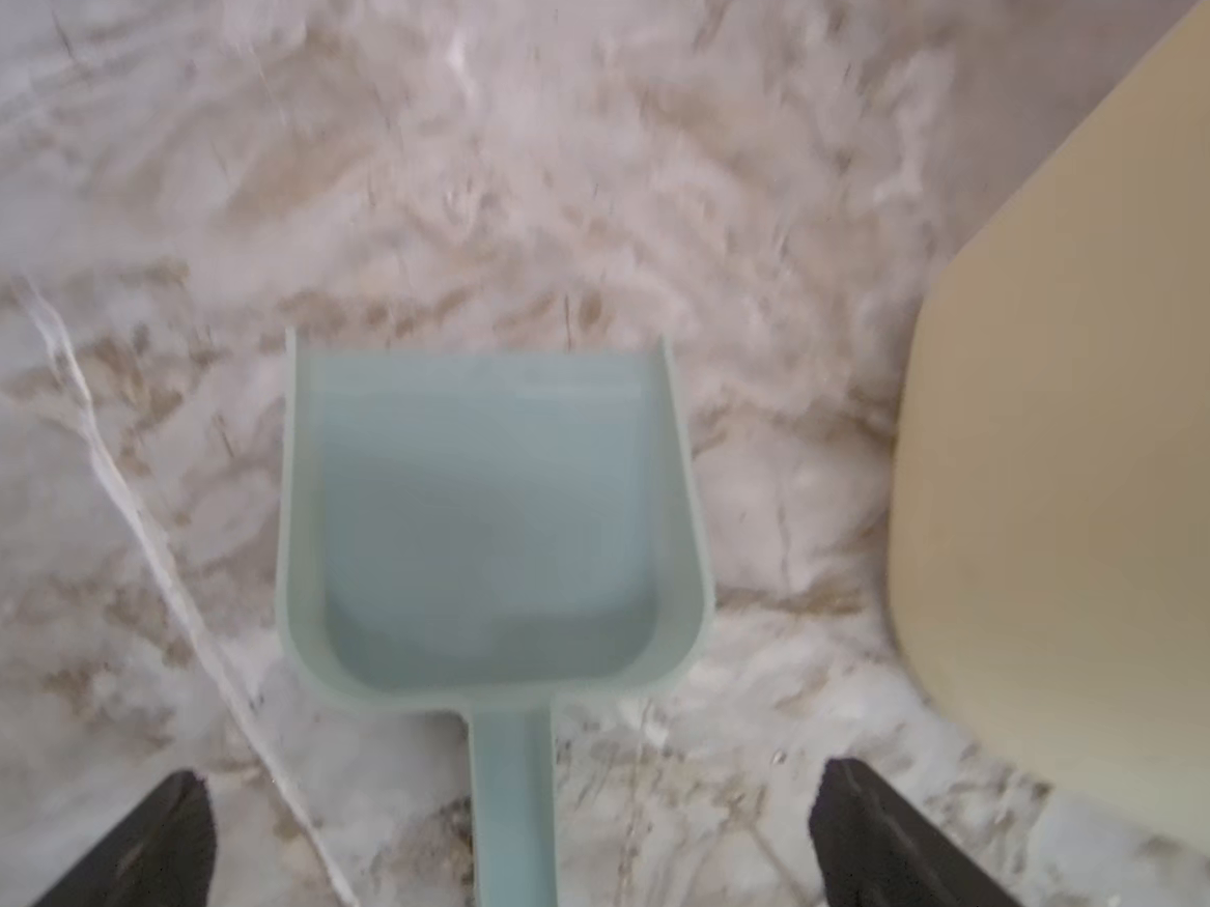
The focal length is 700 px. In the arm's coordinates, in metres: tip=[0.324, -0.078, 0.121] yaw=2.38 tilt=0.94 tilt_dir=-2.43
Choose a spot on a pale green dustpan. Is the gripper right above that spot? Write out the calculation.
Pale green dustpan: pixel (487, 514)
Where the gripper would land: (452, 812)
Error right in the image ≈ 0.009 m
Error up in the image ≈ 0.079 m
Image right, in the arm's axes = (cos(yaw), sin(yaw)) = (cos(2.38), sin(2.38)) = (-0.724, 0.690)
Image up, in the arm's axes = (-sin(yaw), cos(yaw)) = (-0.690, -0.724)
Move = error right * image right + error up * image up = 0.009 * (-0.724, 0.690) + 0.079 * (-0.690, -0.724) = (-0.061, -0.051) m
Target = tip + move = (0.324, -0.078) + (-0.061, -0.051) = (0.263, -0.129) m
Distance to move = sqrt((-0.061)^2 + (-0.051)^2) = 0.080 m
Lined up (within 0.02 m)? 0.080 >= 0.02, so no
